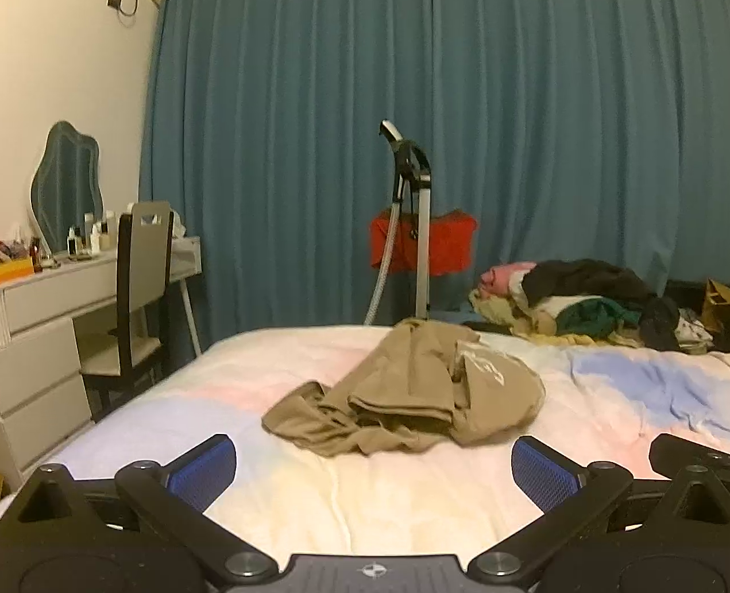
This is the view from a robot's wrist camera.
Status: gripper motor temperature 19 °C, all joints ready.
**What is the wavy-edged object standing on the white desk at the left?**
It is a mirror.

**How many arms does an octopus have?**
Eight

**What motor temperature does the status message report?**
19 °C

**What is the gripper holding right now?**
Nothing

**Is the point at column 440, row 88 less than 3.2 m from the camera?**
Yep

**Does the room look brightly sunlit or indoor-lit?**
Indoor-lit

